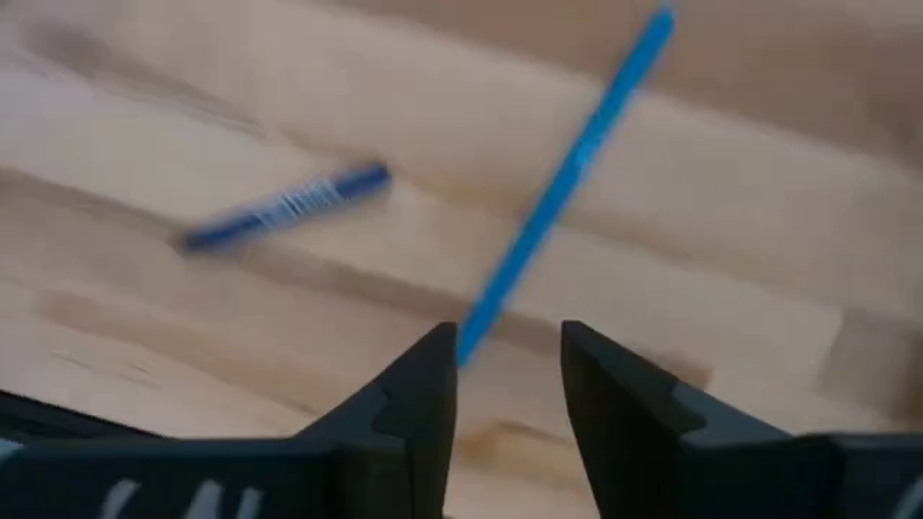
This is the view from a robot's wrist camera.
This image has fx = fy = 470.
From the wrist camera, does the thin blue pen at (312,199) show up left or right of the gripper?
Left
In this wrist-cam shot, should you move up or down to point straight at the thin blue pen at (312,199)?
Up
